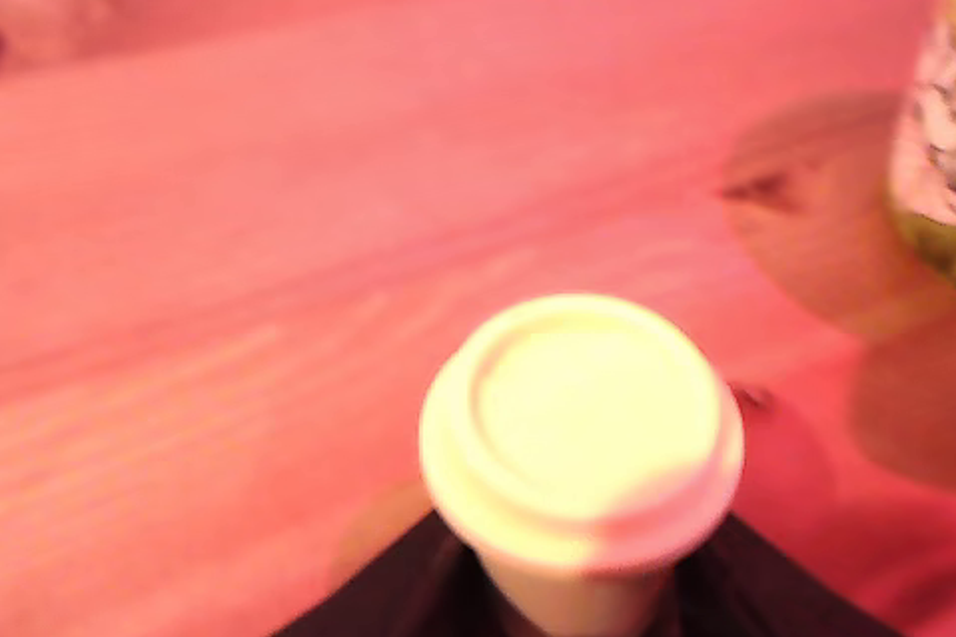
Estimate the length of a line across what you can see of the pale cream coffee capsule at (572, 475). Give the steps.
Actual size ≈ 3.3 cm
Opposite edges: (463, 539), (726, 387)
Size in pixels = √((726 − 463)² + (539 − 387)²) = 304 px
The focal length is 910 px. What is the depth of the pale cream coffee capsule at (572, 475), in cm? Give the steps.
Depth = focal length × actual size ÷ size in pixels = 910 × 3.3 ÷ 304 = 9.9 cm
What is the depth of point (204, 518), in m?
0.14
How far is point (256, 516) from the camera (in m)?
0.14
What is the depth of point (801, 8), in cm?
24.3
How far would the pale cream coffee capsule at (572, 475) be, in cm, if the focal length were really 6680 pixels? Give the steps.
Depth = focal length × actual size ÷ size in pixels = 6680 × 3.3 ÷ 304 = 72.5 cm
